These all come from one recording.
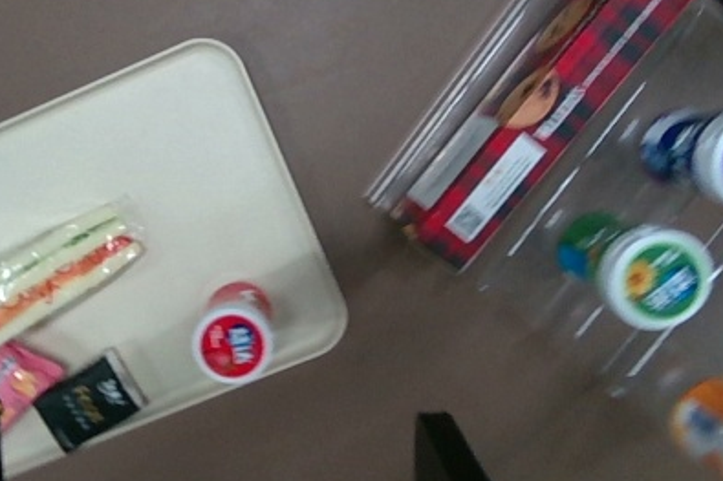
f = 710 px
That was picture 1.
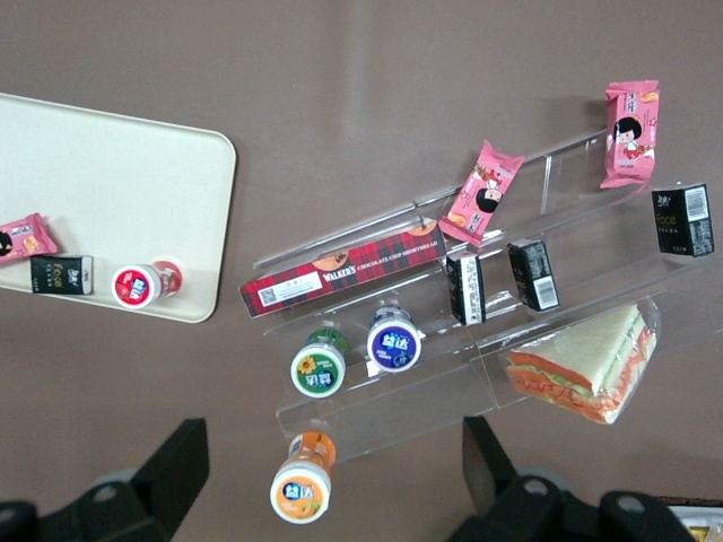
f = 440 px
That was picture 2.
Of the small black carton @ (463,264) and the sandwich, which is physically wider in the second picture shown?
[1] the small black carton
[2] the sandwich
[2] the sandwich

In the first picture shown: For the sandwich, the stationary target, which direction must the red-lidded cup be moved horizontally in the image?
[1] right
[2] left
[2] left

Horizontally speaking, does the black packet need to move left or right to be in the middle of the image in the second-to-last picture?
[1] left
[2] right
[2] right

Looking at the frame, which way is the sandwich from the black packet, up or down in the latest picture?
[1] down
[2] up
[1] down

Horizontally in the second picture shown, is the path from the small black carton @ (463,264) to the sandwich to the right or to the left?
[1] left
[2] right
[2] right

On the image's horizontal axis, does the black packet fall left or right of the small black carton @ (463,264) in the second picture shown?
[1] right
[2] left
[1] right

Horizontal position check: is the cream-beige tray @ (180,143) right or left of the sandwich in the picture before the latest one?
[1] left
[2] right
[2] right

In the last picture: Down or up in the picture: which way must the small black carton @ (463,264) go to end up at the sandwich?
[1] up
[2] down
[2] down

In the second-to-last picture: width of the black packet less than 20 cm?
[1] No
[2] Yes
[2] Yes

